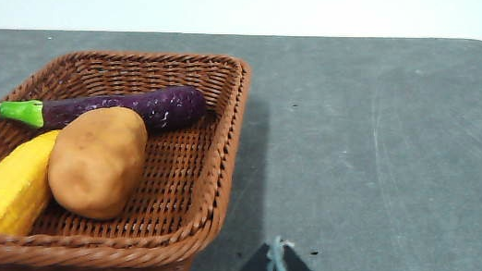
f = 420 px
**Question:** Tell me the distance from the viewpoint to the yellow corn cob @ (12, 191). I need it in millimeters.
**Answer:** Around 254 millimeters.

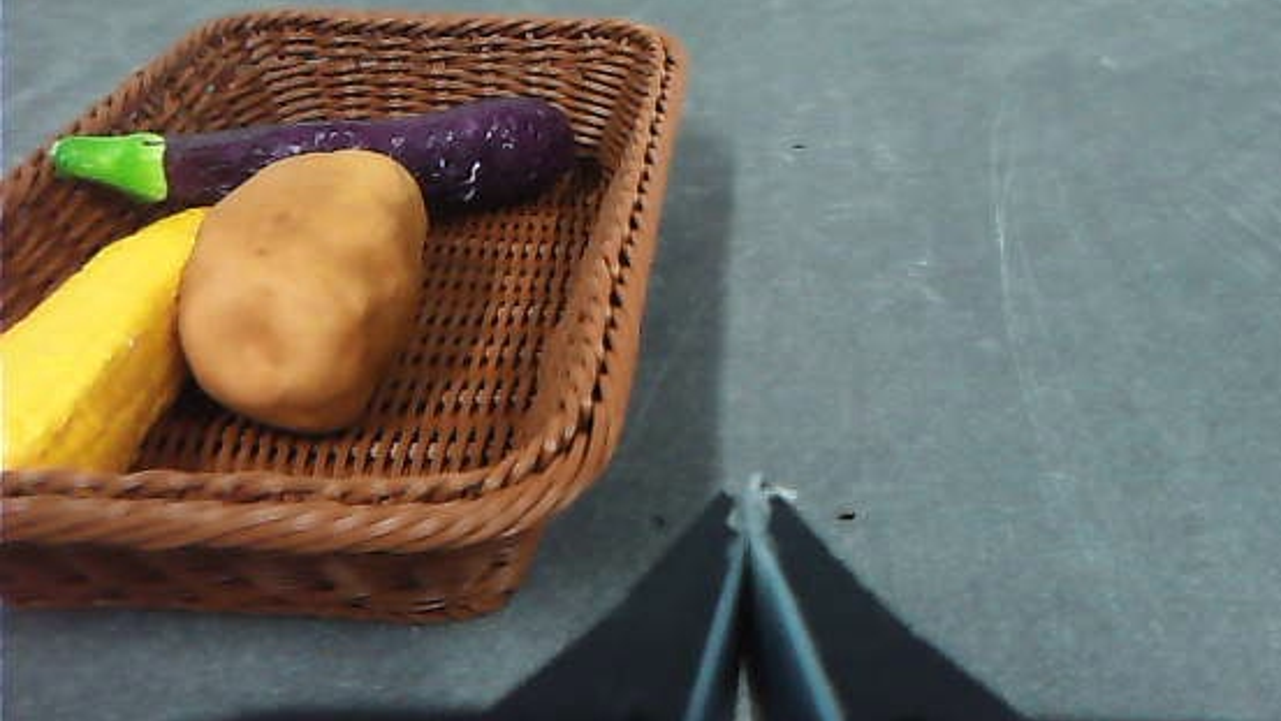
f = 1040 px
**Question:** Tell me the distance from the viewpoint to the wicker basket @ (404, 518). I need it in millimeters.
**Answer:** Around 206 millimeters.

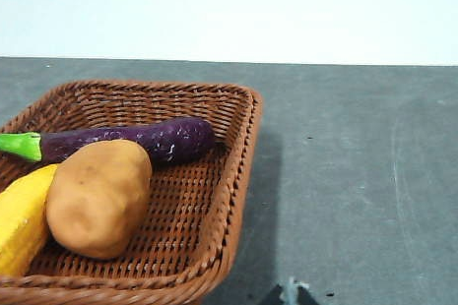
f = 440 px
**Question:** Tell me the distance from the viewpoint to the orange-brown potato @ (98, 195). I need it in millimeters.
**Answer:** Around 268 millimeters.

